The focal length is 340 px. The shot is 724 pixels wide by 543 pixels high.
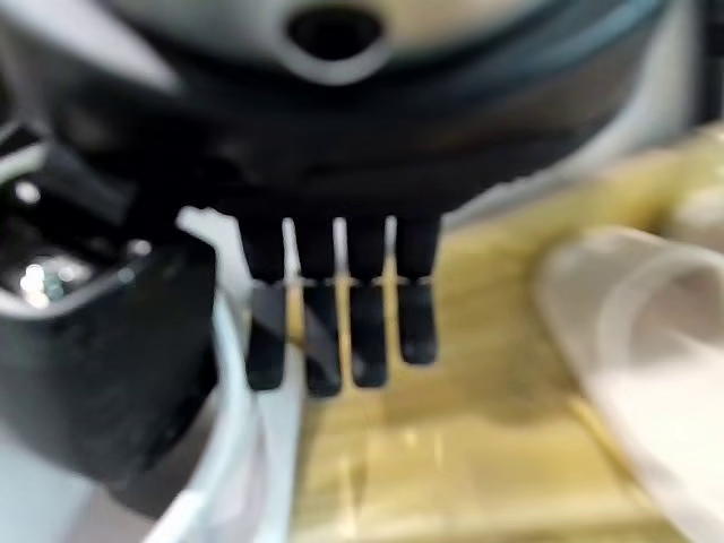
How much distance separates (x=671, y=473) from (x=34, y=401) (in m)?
0.24

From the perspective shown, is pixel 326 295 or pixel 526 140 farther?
pixel 326 295

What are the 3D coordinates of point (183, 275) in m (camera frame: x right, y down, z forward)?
(-0.037, -0.001, 0.070)

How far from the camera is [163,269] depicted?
65 millimetres

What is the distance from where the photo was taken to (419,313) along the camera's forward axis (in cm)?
10.7

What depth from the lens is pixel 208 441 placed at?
0.295 feet

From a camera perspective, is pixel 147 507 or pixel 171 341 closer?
pixel 171 341

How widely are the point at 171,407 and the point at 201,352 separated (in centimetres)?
1.4

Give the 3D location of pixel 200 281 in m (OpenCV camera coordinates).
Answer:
(-0.036, 0.000, 0.076)

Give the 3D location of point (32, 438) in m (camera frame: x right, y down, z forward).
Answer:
(-0.065, 0.031, 0.065)

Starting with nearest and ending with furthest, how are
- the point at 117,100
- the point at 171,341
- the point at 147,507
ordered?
1. the point at 117,100
2. the point at 171,341
3. the point at 147,507

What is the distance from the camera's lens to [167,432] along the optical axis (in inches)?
3.22

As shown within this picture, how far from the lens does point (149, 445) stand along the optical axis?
0.258 feet

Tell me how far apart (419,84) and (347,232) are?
0.181 ft

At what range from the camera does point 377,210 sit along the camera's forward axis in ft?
0.25

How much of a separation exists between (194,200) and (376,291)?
6.1 centimetres

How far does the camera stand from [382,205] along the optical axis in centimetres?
7.3

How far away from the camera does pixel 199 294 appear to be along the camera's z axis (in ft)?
0.25

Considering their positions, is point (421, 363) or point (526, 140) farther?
point (421, 363)

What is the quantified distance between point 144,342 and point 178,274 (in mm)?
15

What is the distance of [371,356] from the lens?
4.14 inches

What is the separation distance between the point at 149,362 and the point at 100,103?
0.05 meters

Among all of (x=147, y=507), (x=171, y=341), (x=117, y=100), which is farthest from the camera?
(x=147, y=507)
